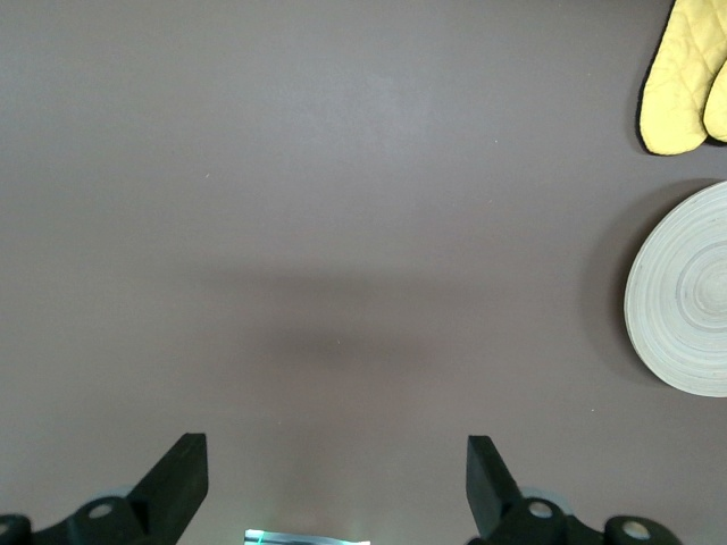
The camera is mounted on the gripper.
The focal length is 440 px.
* **plate visible:** Yes.
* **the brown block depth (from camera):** Not in the image.
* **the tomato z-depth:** No tomato in view.
* **measured depth of the surface at <598, 380>:** 63.5 cm.
